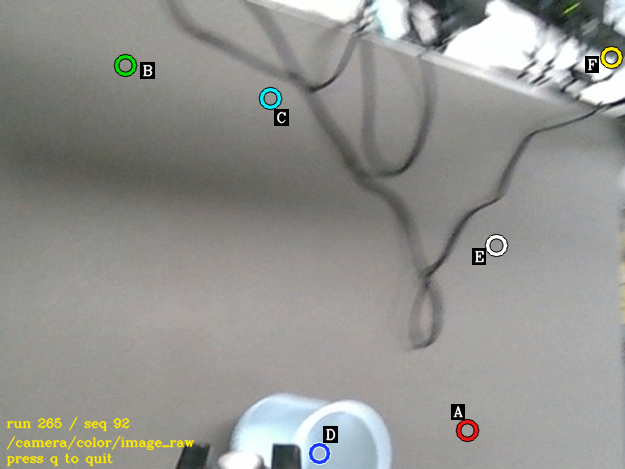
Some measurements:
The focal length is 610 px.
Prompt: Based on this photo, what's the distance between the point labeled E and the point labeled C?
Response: Close to 325 millimetres.

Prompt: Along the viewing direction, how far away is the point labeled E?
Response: Depth: 729 millimetres.

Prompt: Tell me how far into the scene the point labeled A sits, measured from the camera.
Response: Close to 671 millimetres.

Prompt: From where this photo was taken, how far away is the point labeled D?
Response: Somewhere near 537 millimetres.

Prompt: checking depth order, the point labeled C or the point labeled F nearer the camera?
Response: the point labeled C

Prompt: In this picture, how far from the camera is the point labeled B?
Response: Its depth is about 505 millimetres.

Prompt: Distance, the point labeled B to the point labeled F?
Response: Just about 682 millimetres.

